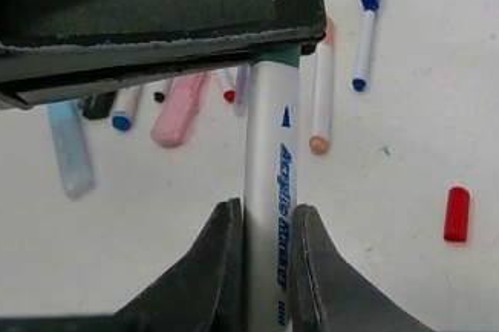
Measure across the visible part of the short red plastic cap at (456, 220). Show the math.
Actual size ≈ 3.2 cm
Edge pixels: (455, 242), (459, 187)
Apparent size = sqrt((459 - 455)^2 + (242 - 187)^2) = 55 px
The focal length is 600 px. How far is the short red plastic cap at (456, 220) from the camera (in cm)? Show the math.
Depth = focal length * actual size / apparent size = 600 * 3.2 / 55 = 34.9 cm
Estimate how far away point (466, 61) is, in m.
0.41
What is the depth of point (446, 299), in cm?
32.1
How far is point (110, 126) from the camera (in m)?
0.50
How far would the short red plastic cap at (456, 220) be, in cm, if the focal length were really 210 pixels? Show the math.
Depth = focal length * actual size / apparent size = 210 * 3.2 / 55 = 12.2 cm
